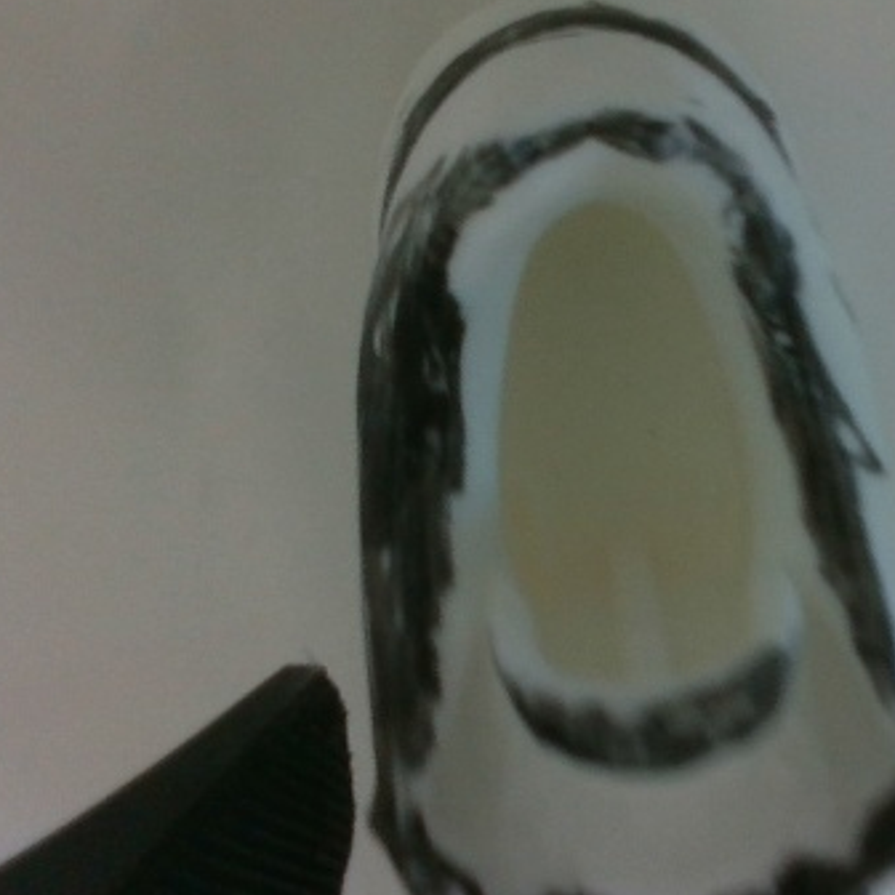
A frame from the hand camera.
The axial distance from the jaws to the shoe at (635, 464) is 4.6 cm.
